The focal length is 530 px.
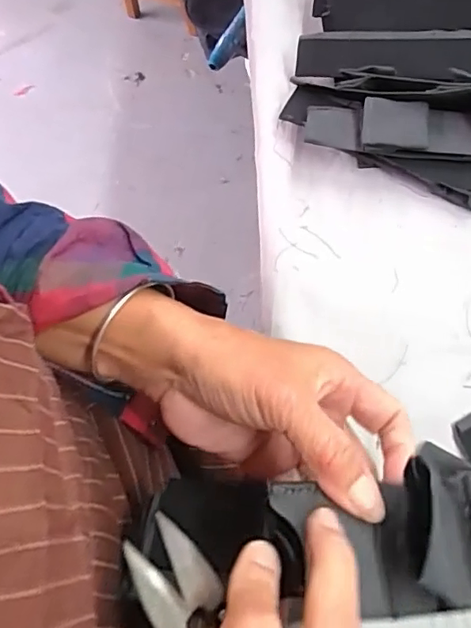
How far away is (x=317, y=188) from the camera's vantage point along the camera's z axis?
43.8 cm

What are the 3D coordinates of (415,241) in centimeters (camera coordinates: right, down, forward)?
(14.4, -6.0, 40.6)

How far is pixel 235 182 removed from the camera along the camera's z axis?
1325 millimetres

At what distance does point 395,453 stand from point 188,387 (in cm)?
10.7

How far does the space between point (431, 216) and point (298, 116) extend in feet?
0.485

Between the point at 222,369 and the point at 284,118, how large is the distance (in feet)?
0.905

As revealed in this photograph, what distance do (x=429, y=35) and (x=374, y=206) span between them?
0.166 m

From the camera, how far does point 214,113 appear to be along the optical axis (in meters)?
1.395

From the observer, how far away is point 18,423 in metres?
0.220

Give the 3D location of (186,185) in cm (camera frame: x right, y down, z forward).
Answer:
(-12.1, -34.5, 135.9)

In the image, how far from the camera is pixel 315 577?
21.9 cm

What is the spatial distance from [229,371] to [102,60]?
1.653m

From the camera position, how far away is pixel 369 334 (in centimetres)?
39.1

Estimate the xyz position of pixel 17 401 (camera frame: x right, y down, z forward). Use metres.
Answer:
(-0.074, 0.023, 0.223)

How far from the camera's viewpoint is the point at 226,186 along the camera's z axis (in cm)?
132.8

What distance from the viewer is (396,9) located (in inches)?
16.22

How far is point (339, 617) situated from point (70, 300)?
176 mm

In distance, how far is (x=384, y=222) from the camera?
16.41 inches
